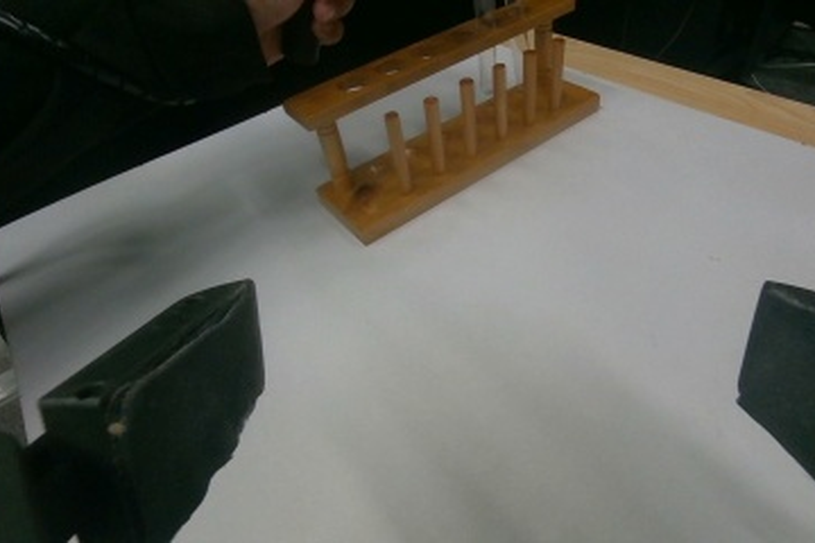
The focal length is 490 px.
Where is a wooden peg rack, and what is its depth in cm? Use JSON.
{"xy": [379, 193], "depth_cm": 35.1}
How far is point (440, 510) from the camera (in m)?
0.21
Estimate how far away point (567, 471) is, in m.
0.22
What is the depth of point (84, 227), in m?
0.39
